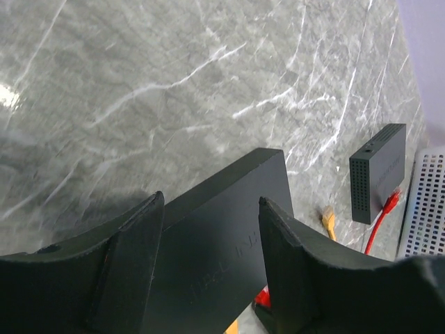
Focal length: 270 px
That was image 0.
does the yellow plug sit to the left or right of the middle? right
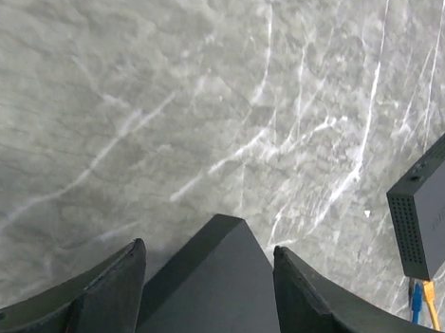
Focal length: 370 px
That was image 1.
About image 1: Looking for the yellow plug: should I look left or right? right
